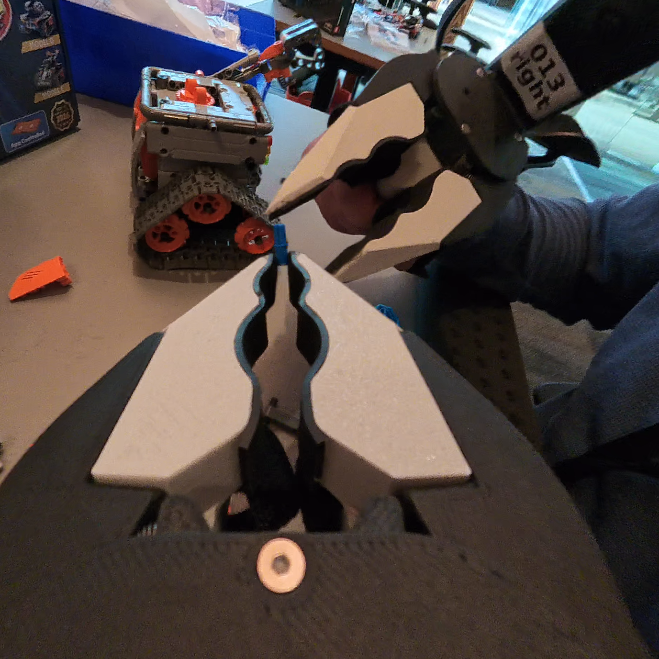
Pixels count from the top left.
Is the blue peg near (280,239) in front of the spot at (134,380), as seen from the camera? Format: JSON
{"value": false}
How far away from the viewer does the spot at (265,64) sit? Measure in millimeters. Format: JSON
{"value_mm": 316}
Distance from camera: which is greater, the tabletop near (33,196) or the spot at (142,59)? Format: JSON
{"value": "spot at (142,59)"}
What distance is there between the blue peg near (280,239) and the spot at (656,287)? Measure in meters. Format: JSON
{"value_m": 0.295}
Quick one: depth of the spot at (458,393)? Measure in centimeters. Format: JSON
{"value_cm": 8.3}
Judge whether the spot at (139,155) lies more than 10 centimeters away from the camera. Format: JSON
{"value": true}
